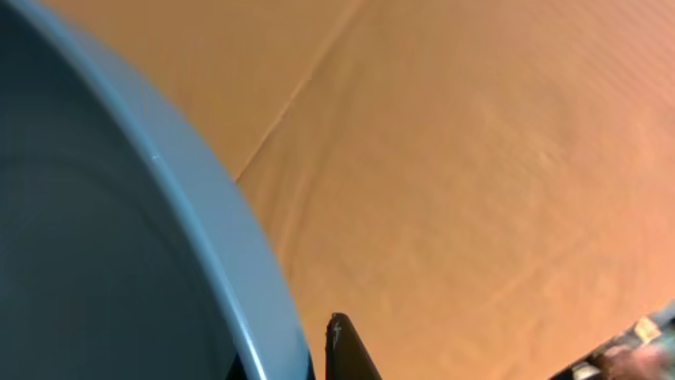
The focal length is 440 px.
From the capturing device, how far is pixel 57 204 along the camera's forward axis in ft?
0.43

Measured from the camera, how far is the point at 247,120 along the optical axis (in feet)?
1.33

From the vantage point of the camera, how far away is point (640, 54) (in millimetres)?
352

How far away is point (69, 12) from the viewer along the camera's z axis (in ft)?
1.24

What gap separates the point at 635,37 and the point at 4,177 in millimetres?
409

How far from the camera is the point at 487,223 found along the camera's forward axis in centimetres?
42.6

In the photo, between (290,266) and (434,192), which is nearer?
(434,192)

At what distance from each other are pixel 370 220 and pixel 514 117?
0.16m

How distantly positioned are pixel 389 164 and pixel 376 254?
0.10 m

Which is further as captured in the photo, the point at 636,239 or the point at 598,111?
the point at 636,239

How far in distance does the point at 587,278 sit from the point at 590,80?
19.5 centimetres

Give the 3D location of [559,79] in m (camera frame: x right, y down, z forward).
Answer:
(0.177, -0.089, 0.364)

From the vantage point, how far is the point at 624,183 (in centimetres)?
39.6

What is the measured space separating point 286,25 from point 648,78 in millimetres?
289

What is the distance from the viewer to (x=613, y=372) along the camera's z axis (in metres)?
1.41

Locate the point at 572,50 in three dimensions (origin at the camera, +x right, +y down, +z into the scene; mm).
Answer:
(183, -108, 354)

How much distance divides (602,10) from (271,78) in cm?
26.2

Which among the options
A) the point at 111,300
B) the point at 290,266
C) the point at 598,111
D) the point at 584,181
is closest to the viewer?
the point at 111,300

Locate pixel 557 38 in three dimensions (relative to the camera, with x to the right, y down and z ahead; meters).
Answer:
(0.170, -0.117, 0.351)

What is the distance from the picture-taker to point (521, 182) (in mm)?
405

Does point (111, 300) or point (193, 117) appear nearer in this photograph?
point (111, 300)

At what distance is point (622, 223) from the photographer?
16.26 inches

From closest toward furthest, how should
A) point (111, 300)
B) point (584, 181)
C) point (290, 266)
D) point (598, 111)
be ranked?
1. point (111, 300)
2. point (598, 111)
3. point (584, 181)
4. point (290, 266)
